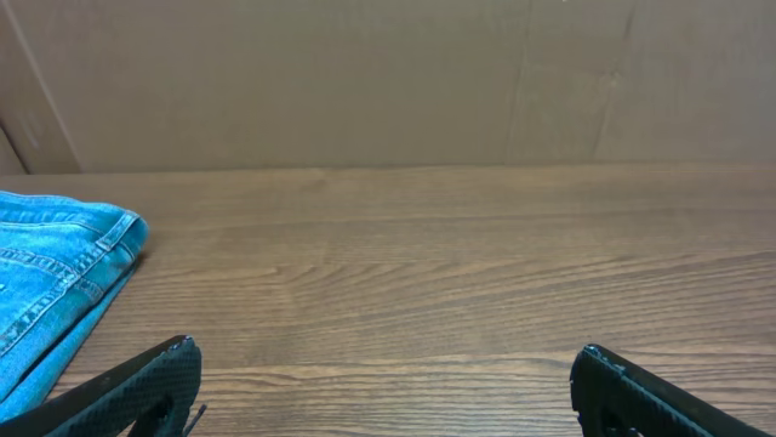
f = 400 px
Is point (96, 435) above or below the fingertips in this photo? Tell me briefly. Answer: Point (96, 435) appears below the fingertips in the photo.
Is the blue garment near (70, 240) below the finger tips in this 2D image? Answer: No.
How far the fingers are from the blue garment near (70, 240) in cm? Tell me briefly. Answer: Close to 36.9 cm.
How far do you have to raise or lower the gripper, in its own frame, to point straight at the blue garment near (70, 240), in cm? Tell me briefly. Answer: Move 9.4 cm down.
